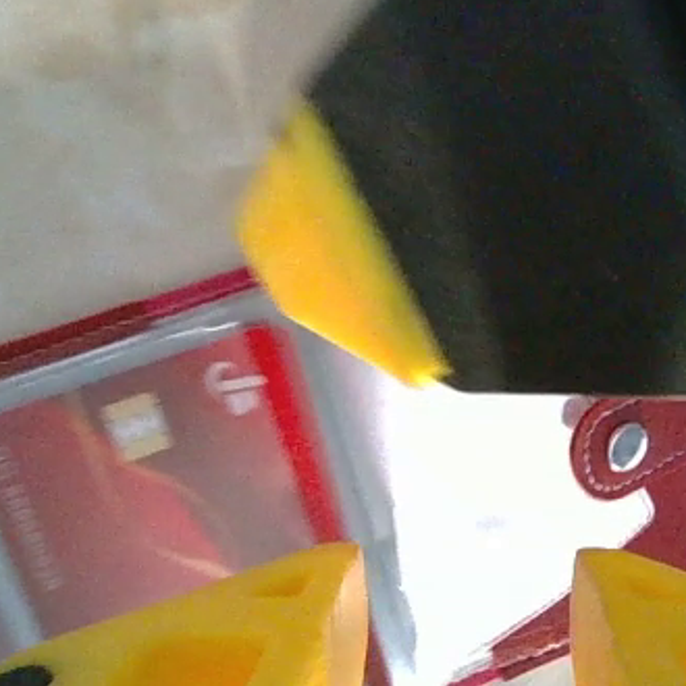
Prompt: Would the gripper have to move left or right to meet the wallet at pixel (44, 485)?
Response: Left

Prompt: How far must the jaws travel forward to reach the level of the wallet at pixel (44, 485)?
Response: ~5 cm

